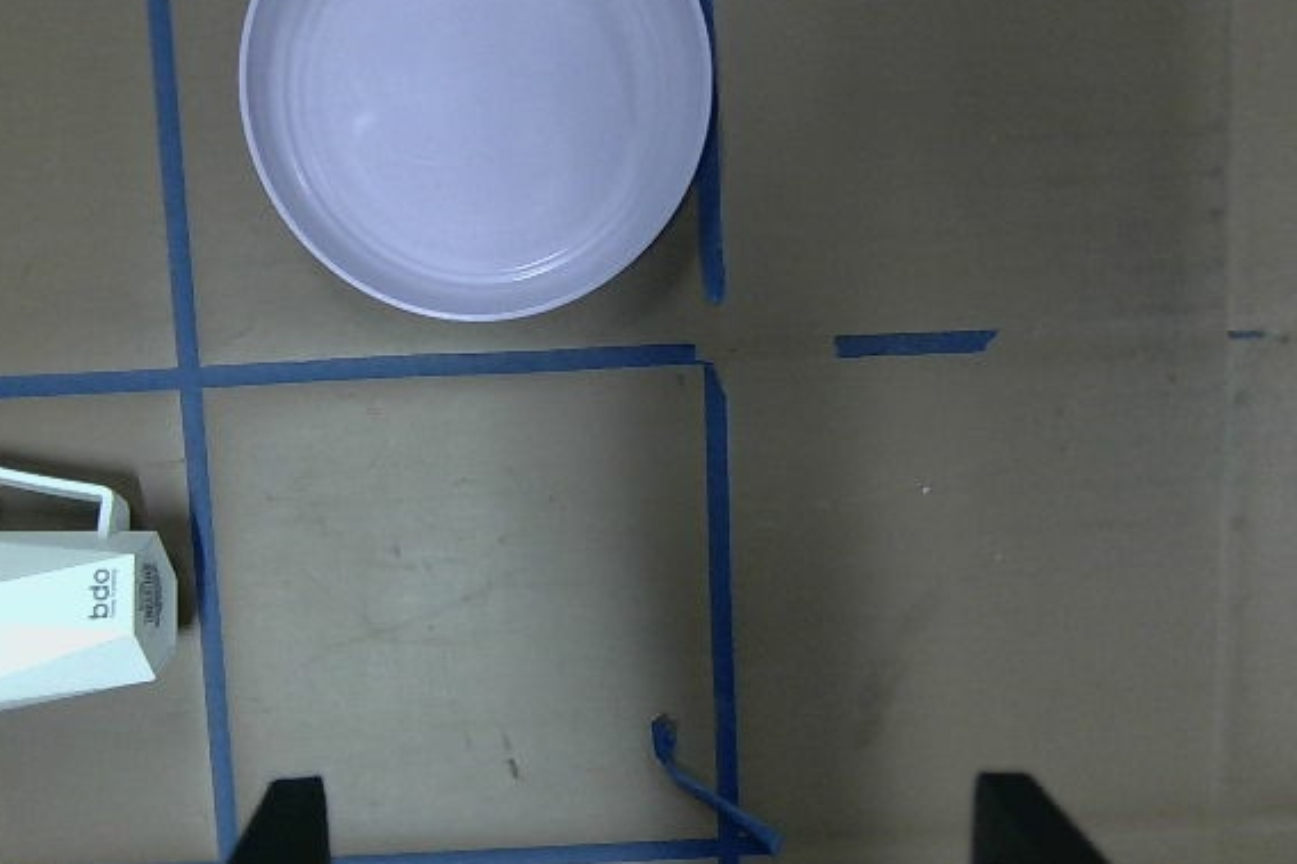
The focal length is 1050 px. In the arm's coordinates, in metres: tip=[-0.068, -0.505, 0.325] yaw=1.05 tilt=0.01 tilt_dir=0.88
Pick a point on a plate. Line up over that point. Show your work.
Plate: pixel (472, 60)
Where the gripper would land: (595, 455)
Error right in the image ≈ -0.053 m
Error up in the image ≈ 0.177 m
Image right, in the arm's axes = (cos(yaw), sin(yaw)) = (cos(1.05), sin(1.05)) = (0.498, 0.867)
Image up, in the arm's axes = (-sin(yaw), cos(yaw)) = (-0.867, 0.498)
Move = error right × image right + error up × image up = -0.053 × (0.498, 0.867) + 0.177 × (-0.867, 0.498) = (-0.180, 0.042) m
Target = tip + move = (-0.068, -0.505) + (-0.180, 0.042) = (-0.248, -0.463) m
Length of the move = √((-0.180)² + 0.042²) = 0.185 m
Lined up before moving (within 0.02 m)? 0.185 ≥ 0.02, so no
